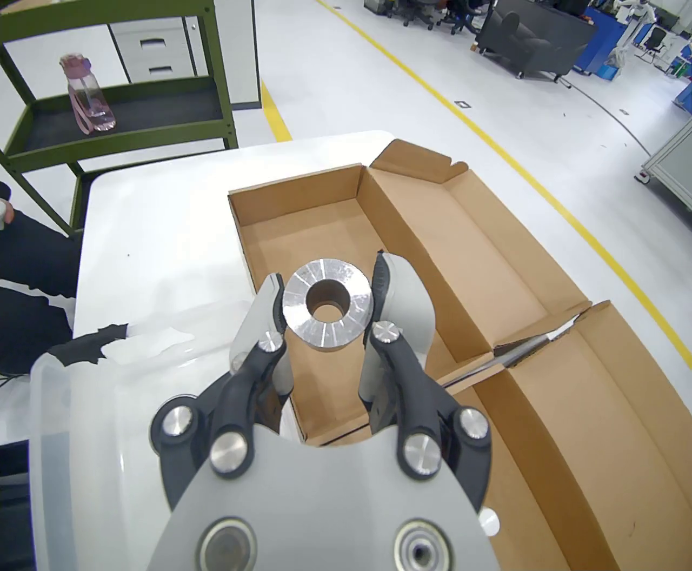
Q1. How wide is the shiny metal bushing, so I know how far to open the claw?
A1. Around 4.0 cm.

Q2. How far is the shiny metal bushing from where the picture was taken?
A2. Around 11.5 cm.

